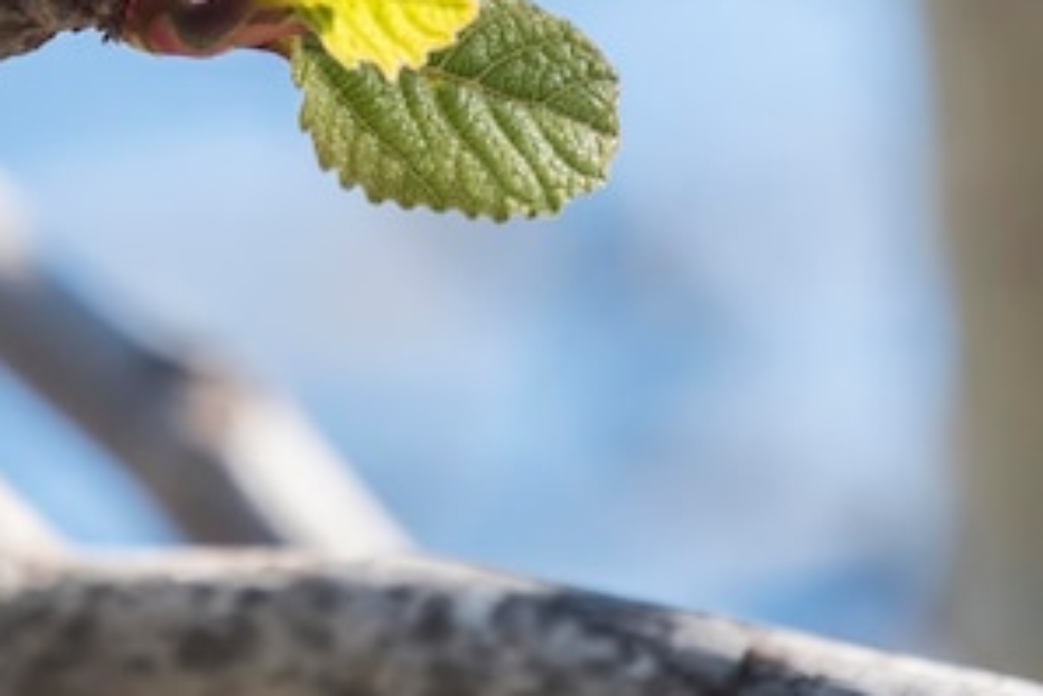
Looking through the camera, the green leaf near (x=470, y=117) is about 45 cm away.
